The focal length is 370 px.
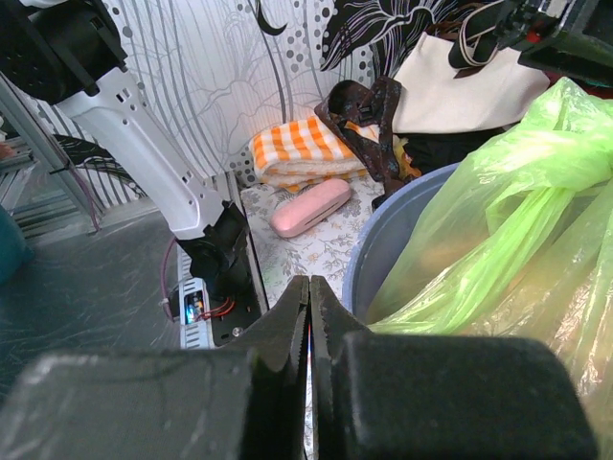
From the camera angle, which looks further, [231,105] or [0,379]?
[231,105]

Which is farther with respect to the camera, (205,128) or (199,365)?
(205,128)

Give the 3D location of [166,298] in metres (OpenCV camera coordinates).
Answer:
(-0.228, 0.101, 0.596)

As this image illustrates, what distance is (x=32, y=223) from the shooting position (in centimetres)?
76.8

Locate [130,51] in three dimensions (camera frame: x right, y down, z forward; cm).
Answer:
(-30.5, -31.7, 63.4)

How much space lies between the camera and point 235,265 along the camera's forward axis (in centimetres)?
52.8

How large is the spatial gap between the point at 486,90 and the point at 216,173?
1.843 feet

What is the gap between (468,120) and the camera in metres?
0.616

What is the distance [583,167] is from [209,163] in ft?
2.427

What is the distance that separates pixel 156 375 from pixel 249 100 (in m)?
0.782

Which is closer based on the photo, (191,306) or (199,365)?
(199,365)

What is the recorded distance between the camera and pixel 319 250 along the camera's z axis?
63.4 centimetres

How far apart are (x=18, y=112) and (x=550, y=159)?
748 millimetres

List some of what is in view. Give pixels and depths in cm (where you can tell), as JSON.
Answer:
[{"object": "bin wall", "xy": [383, 240], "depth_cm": 32.7}, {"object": "bag", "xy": [517, 211]}]

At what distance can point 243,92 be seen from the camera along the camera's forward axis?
29.11 inches

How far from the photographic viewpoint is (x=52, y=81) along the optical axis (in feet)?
0.991

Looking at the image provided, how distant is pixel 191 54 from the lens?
0.664 m

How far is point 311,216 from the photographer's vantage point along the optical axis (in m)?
0.661
